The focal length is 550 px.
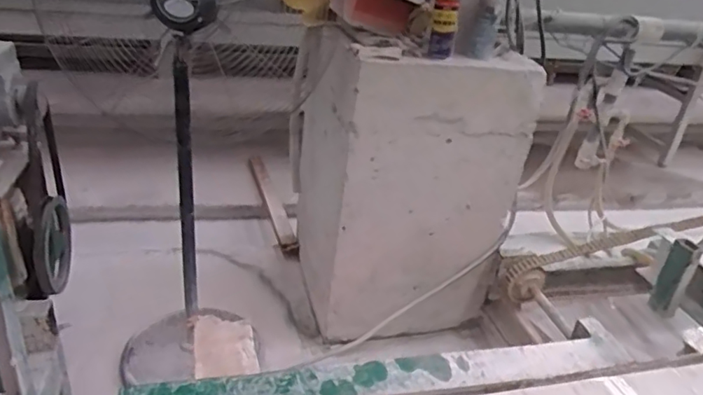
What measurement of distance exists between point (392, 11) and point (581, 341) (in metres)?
0.966

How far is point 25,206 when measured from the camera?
1209 millimetres

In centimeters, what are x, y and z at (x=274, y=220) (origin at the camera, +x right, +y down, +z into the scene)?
(-32.6, 9.9, 230.4)

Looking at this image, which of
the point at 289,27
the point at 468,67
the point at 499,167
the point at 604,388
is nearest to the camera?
the point at 604,388

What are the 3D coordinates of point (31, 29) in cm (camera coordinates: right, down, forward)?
(-124.9, -65.7, 213.0)

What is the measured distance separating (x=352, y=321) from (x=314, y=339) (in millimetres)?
141

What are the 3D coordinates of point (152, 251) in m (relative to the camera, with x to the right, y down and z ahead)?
(-0.731, 0.196, 2.003)

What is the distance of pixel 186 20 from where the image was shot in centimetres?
115.1

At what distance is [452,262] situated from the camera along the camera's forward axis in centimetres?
169.7

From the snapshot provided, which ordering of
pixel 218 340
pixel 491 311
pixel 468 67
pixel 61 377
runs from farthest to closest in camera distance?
pixel 491 311
pixel 468 67
pixel 61 377
pixel 218 340

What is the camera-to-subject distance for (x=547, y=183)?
258.8cm

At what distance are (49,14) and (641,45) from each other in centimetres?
216.1

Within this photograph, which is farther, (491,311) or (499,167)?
(491,311)

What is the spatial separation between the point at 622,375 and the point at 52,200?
111.3cm

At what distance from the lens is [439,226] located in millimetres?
1633

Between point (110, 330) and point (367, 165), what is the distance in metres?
1.015

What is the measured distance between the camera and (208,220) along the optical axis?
2.339 m

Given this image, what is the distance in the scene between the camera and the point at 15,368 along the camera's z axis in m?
0.944

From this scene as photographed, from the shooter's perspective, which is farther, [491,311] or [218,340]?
[491,311]

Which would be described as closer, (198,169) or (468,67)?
(468,67)

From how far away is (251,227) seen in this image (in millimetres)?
2302

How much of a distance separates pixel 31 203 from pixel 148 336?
627 mm

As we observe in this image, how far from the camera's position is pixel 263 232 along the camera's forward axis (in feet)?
7.319
